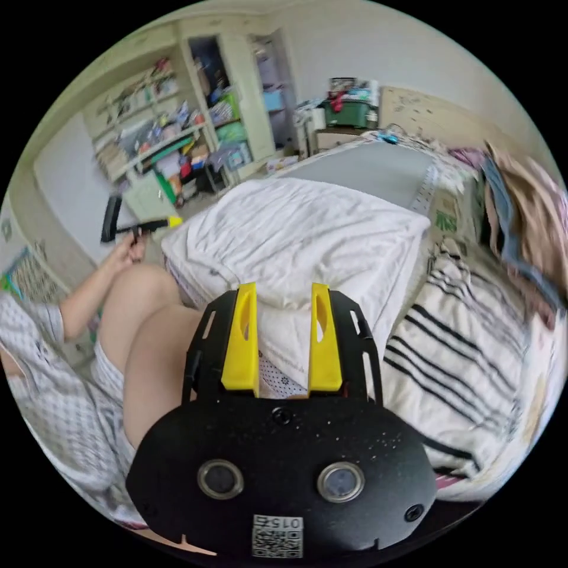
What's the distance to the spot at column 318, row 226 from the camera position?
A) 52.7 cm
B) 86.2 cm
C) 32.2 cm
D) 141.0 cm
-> C
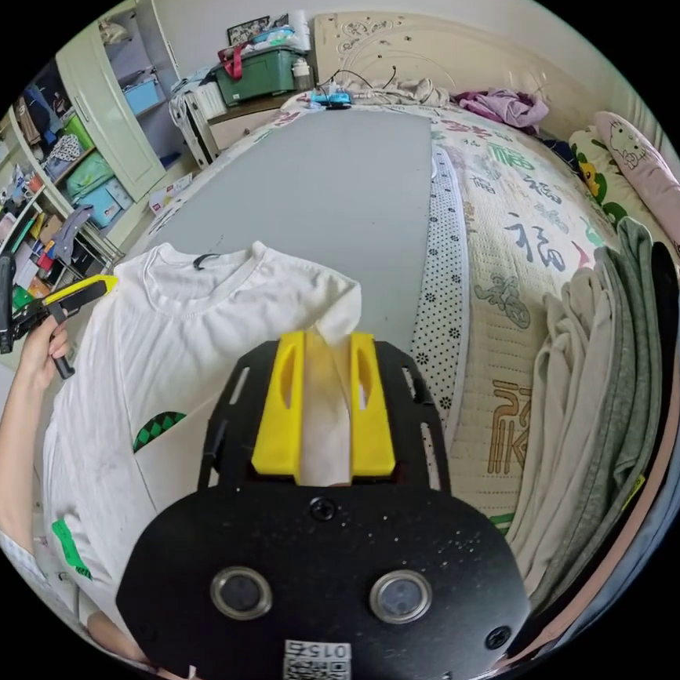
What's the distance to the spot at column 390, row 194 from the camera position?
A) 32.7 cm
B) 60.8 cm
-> A
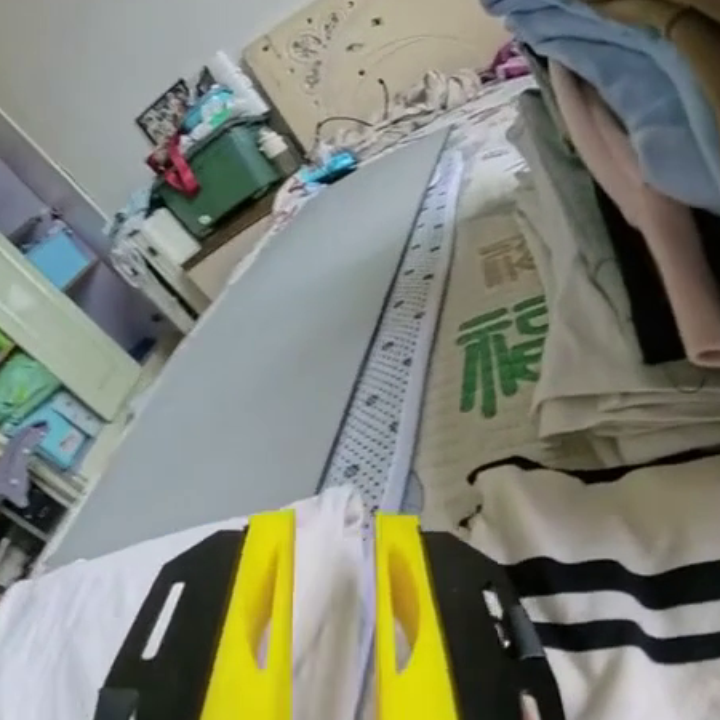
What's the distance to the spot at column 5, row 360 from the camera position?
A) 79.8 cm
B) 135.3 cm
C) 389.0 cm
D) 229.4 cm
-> D
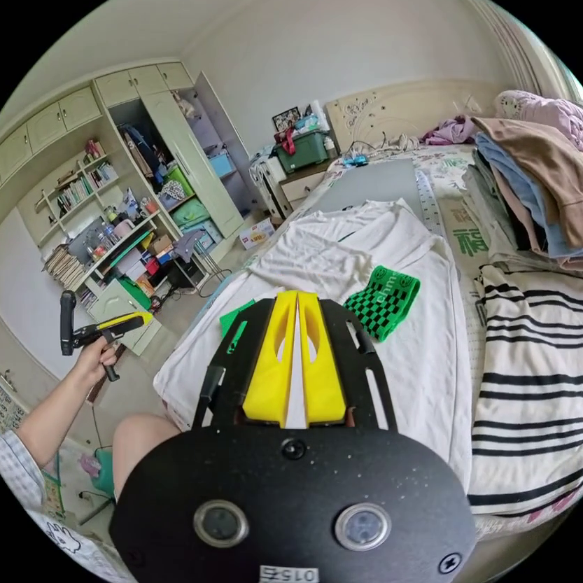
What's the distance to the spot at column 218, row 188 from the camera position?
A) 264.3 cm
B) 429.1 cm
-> A
